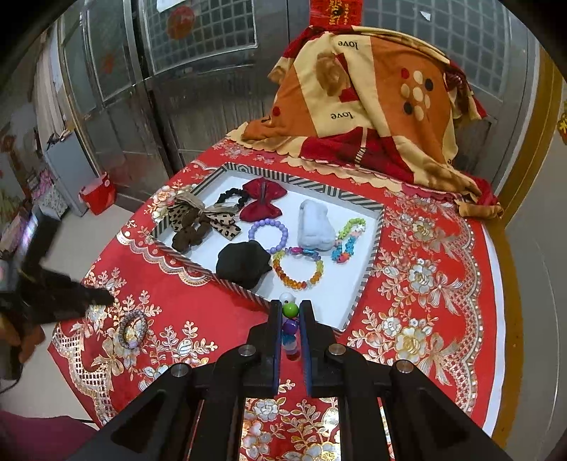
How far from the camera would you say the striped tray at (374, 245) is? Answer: The distance from the camera to the striped tray at (374, 245) comes out to 0.301 metres.
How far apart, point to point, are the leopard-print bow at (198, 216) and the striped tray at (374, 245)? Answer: The leopard-print bow at (198, 216) and the striped tray at (374, 245) are 0.285 metres apart.
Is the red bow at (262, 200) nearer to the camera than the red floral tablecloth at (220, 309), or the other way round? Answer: Between the red floral tablecloth at (220, 309) and the red bow at (262, 200), the one more in the foreground is the red floral tablecloth.
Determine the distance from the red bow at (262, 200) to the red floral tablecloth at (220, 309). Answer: A string stretched from the red bow at (262, 200) to the red floral tablecloth at (220, 309) would measure 0.195 metres.
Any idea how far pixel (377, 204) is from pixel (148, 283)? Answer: The straight-line distance between pixel (377, 204) and pixel (148, 283) is 0.399 metres.
